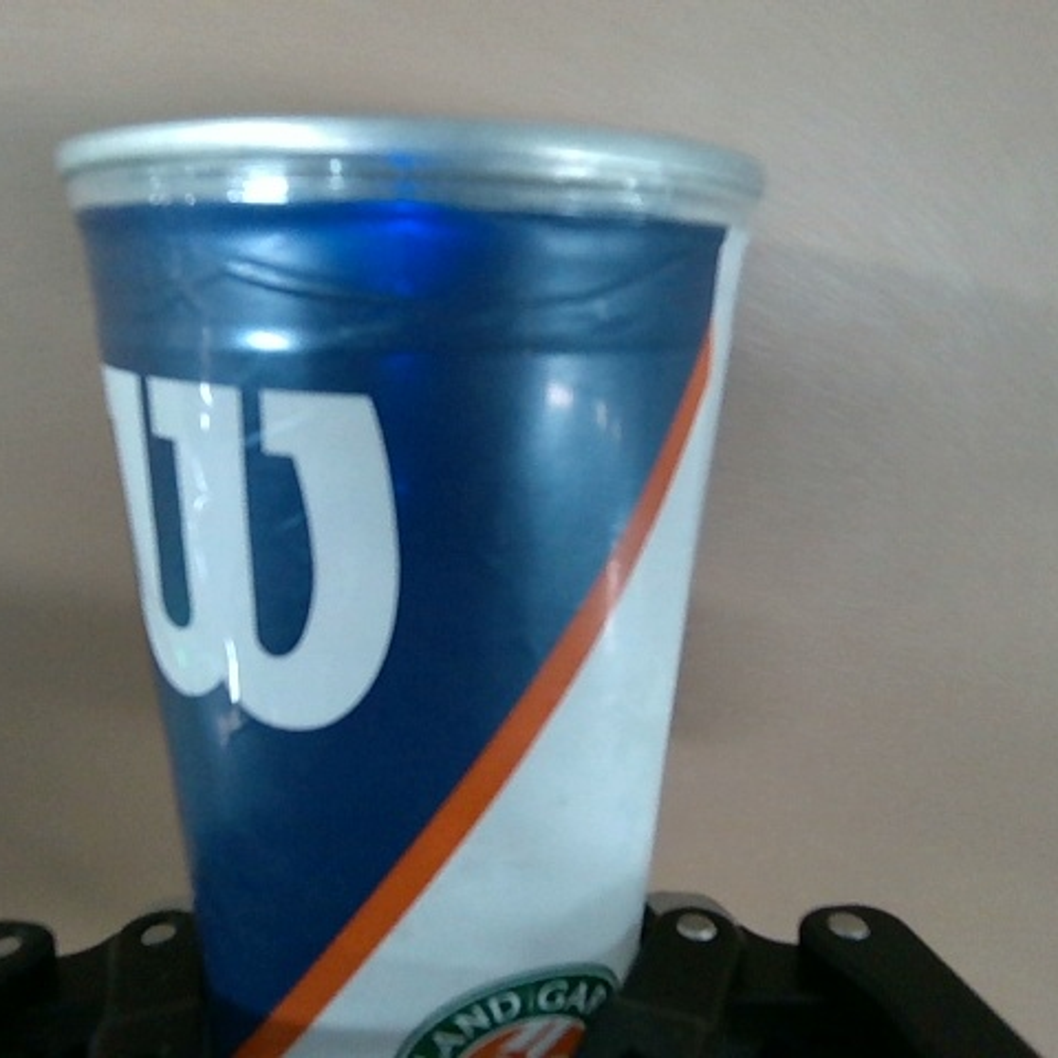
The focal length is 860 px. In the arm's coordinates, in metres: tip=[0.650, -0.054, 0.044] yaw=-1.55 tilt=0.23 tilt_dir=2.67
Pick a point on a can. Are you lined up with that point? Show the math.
Can: at (413, 353)
Going straight down, the gripper lands at: (464, 716)
Offset right in the picture ≈ 0.011 m (measured parallel to the ground, though from here the point appears left of the landing spot)
Offset up in the picture ≈ 0.100 m
Picture right, in the arm's axes = (cos(yaw), sin(yaw)) = (cos(-1.55), sin(-1.55)) = (0.021, -1.000)
Picture up, in the arm's axes = (-sin(yaw), cos(yaw)) = (1.000, 0.021)
Move = offset right × picture right + offset up × picture up = 0.011 × (0.021, -1.000) + 0.100 × (1.000, 0.021) = (0.100, -0.009) m
Goal = tip + move = (0.650, -0.054) + (0.100, -0.009) = (0.750, -0.063) m
Length of the move = √(0.100² + (-0.009)²) = 0.100 m
Lined up (within 0.02 m)? 0.100 ≥ 0.02, so no
